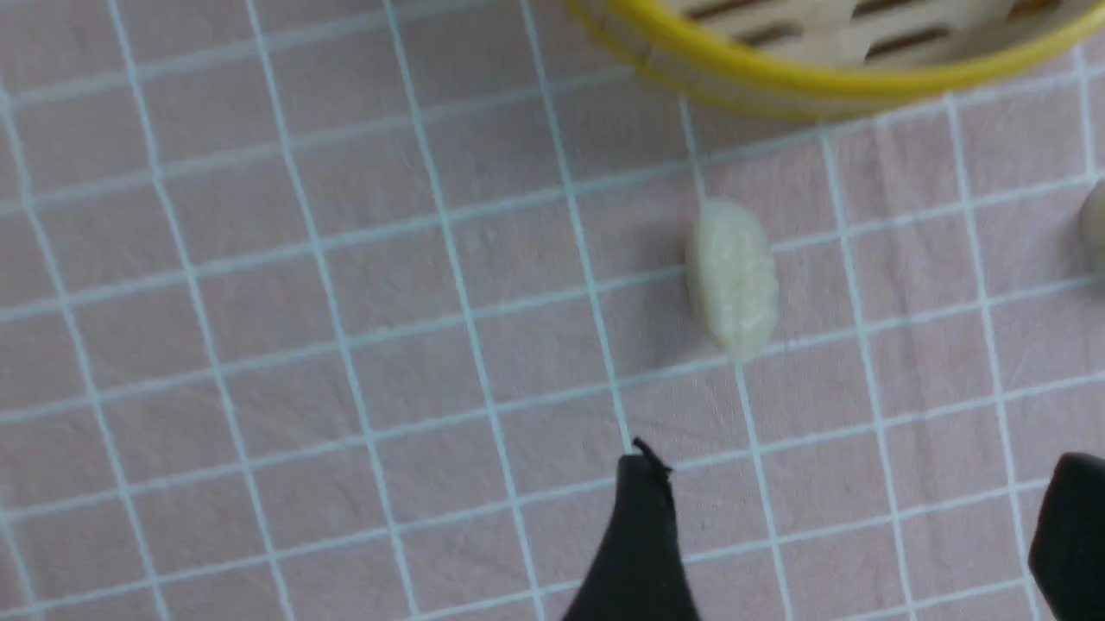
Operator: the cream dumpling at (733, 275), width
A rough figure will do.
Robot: 3cm
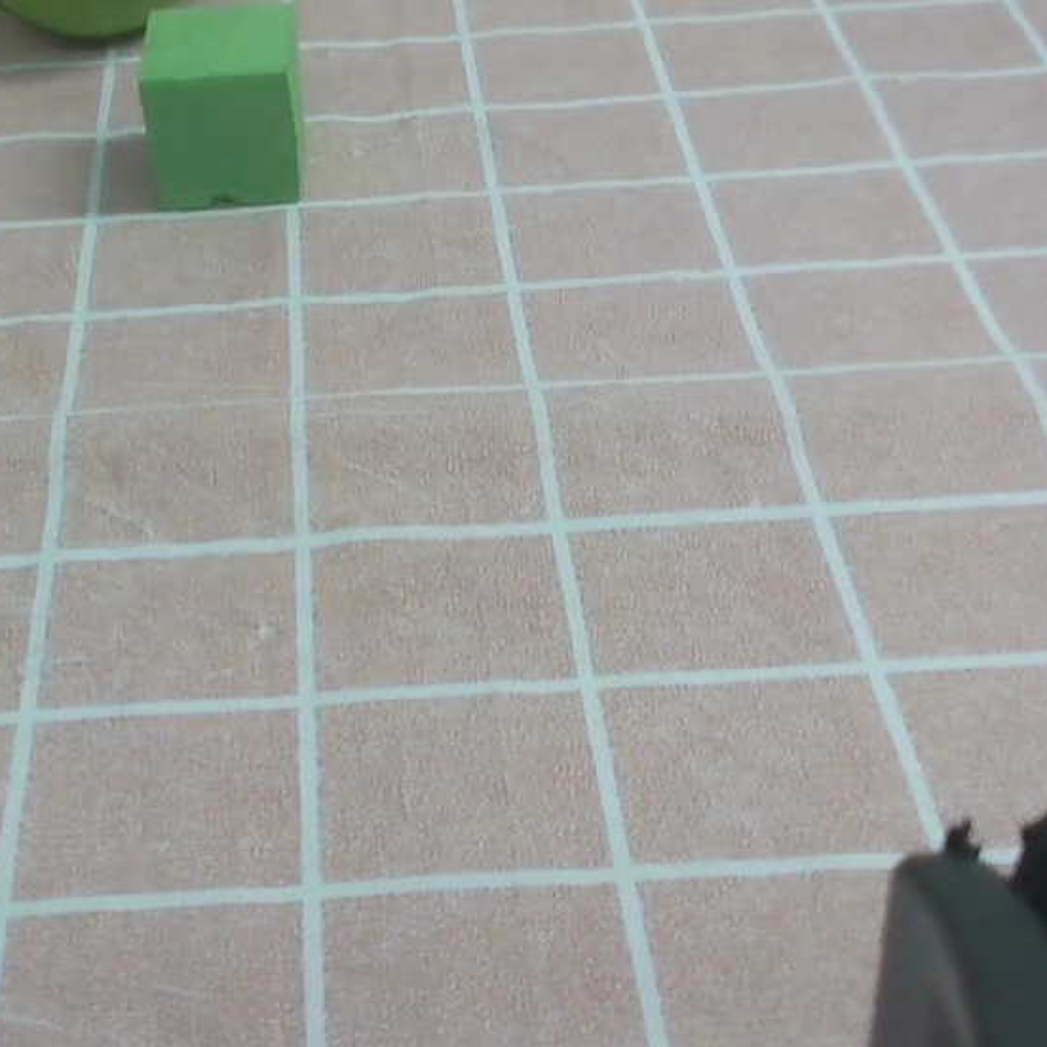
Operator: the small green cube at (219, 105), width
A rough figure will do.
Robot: 4cm
